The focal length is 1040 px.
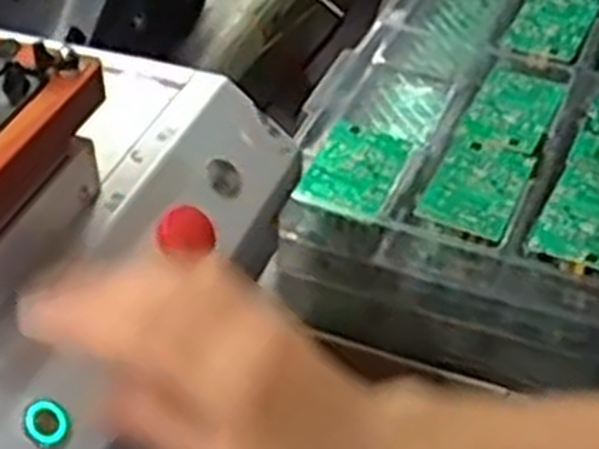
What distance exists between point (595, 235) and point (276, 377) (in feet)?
1.184

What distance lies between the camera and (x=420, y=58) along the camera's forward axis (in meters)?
0.911

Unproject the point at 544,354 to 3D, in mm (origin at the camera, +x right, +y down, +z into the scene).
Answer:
(163, 88, 707)

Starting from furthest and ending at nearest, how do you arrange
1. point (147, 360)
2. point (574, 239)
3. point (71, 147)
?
point (574, 239), point (71, 147), point (147, 360)

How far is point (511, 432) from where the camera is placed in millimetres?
441

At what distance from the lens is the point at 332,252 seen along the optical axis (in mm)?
741

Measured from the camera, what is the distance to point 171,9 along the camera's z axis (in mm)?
821

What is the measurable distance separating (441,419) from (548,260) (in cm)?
28.6

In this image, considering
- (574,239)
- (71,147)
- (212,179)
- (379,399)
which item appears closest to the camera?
(379,399)

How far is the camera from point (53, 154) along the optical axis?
471 mm

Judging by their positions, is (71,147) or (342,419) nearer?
(342,419)

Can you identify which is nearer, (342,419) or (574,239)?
(342,419)

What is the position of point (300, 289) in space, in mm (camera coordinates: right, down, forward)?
(0, 48, 772)

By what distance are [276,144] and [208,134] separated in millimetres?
46

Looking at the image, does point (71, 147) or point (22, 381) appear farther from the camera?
point (71, 147)

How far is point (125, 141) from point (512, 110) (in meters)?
0.375

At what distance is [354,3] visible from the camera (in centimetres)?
118.0

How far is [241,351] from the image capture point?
0.411 metres

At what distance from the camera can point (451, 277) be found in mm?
709

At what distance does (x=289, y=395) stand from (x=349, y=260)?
0.327 metres

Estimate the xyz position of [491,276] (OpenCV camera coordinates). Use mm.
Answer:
(127, 35, 700)

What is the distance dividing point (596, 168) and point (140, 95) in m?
0.360

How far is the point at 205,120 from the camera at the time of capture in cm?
56.3
